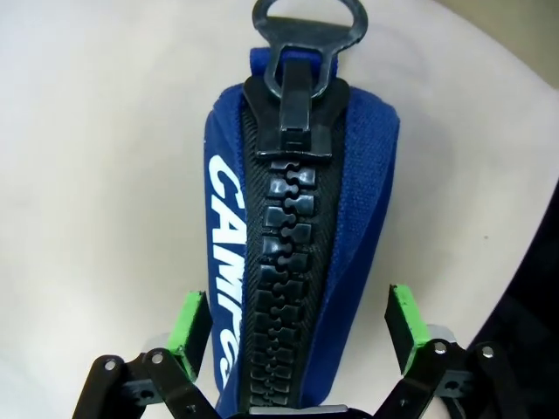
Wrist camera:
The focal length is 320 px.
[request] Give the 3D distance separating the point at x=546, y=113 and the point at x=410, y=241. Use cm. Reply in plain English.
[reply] The distance of the point at x=546, y=113 from the point at x=410, y=241 is about 13.3cm.
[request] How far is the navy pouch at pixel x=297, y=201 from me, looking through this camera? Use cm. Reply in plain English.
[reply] From the viewpoint of this photo, the navy pouch at pixel x=297, y=201 is 9.1cm away.
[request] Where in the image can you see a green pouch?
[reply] This photo doesn't show any green pouch.
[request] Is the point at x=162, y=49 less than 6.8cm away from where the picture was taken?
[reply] no
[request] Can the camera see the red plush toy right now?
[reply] no
